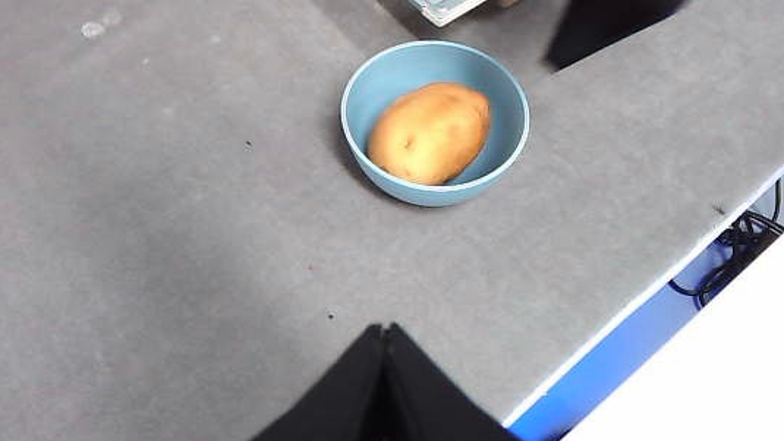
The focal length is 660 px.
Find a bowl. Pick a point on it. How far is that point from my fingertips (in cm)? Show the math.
Where the fingertips would meet: pixel (388, 371), depth: about 12.3 cm
Bowl: pixel (434, 194), depth: about 41.3 cm
Forward = object depth - fingertip depth = 41.3 - 12.3 = 29.0 cm
Right of the fingertips: about 3.1 cm
Down from the fingertips: about -4.1 cm
Total distance = sqrt(forward^2 + right^2 + down^2) = sqrt(29.0^2 + 3.1^2 + (-4.1)^2) = 29.5 cm
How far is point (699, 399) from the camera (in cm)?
38.7
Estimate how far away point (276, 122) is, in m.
0.490
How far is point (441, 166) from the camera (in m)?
0.422
